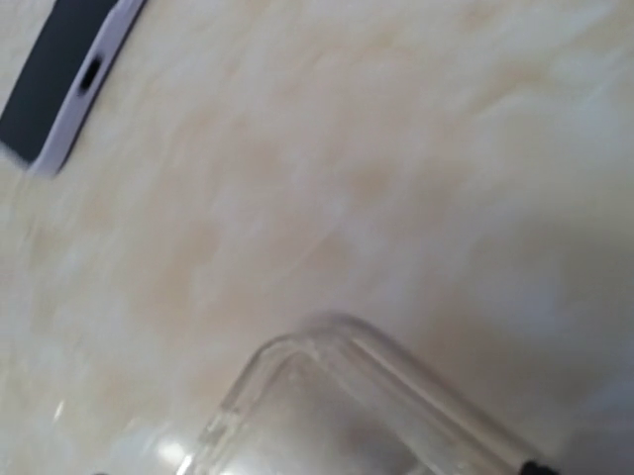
Going straight from the spot at (x=528, y=32) to the case seen at (x=327, y=417) covers 11.1 centimetres.
Going straight from the spot at (x=568, y=275) to the spot at (x=401, y=401) covers 4.7 centimetres.
Going straight from the spot at (x=141, y=254) to the spot at (x=91, y=130) covers 7.6 centimetres.
Going straight from the spot at (x=130, y=376) to the spot at (x=263, y=256) covers 6.6 centimetres.
Comparing the case seen at (x=327, y=417) and the spot at (x=91, y=130), the smaller distance from the camera belongs to the case seen at (x=327, y=417).
The distance between the lens and the spot at (x=263, y=256) is 14.6 centimetres.
Depth-wise, of the spot at (x=141, y=254) and the spot at (x=528, y=32), the nearer is the spot at (x=528, y=32).
The picture puts the spot at (x=130, y=376) at a depth of 16.4 centimetres.
